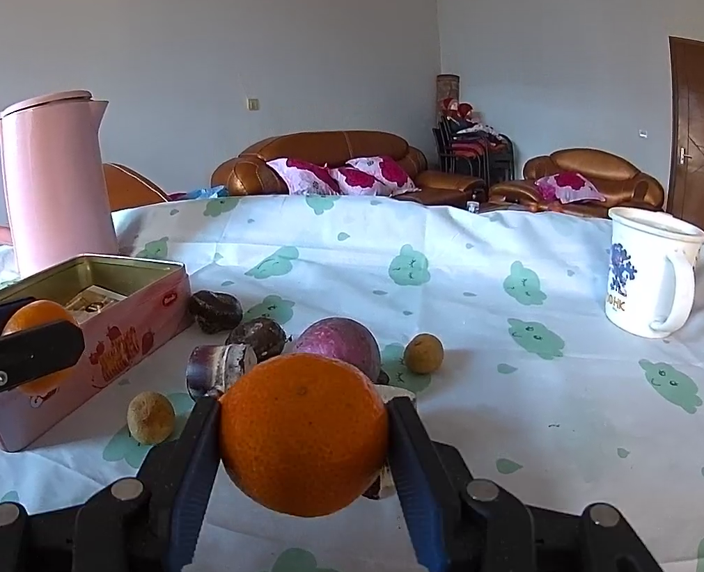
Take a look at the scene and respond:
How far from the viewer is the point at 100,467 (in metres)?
0.17

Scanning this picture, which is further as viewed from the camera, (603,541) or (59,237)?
(59,237)

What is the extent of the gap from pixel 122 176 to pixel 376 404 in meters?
1.59

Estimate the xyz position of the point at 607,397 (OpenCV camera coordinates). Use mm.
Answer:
(168, 70, 235)

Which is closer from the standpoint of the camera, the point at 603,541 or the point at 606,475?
the point at 603,541

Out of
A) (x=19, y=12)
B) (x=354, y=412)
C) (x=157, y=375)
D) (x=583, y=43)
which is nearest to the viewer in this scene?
(x=354, y=412)

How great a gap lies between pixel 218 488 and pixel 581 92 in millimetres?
4487

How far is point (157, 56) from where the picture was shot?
2276 mm

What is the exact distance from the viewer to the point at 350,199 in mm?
505

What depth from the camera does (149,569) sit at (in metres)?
0.06

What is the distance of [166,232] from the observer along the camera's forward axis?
0.52 m

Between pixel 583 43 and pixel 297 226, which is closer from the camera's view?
pixel 297 226

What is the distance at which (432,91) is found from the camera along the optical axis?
4.33 meters

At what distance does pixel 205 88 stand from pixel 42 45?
3.853ft

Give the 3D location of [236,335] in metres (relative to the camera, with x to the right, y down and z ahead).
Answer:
(-0.076, 0.033, 0.275)

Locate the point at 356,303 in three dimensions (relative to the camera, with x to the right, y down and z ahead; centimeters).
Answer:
(0.4, 1.5, 37.2)

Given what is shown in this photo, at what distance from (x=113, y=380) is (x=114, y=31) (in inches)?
108.43

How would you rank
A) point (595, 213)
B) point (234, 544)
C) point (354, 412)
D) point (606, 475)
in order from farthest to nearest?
point (595, 213) > point (606, 475) > point (234, 544) > point (354, 412)

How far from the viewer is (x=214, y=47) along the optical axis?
100.23 inches

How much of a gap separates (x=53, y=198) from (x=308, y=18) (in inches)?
133.45

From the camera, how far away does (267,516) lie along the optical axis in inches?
6.33

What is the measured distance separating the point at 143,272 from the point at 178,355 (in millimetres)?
105

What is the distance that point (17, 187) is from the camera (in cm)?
37.2
